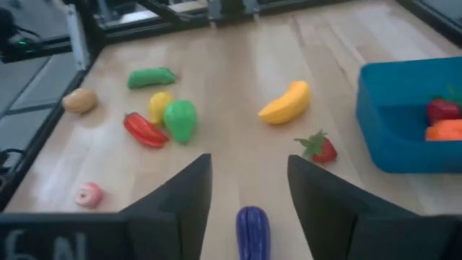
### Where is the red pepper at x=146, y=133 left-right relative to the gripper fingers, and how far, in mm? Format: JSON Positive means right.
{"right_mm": -137}

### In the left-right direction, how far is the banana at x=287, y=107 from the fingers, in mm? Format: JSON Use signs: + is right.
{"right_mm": 69}

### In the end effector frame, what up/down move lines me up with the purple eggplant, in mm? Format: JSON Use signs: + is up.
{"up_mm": -109}

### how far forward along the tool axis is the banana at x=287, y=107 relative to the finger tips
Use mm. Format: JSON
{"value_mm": 223}

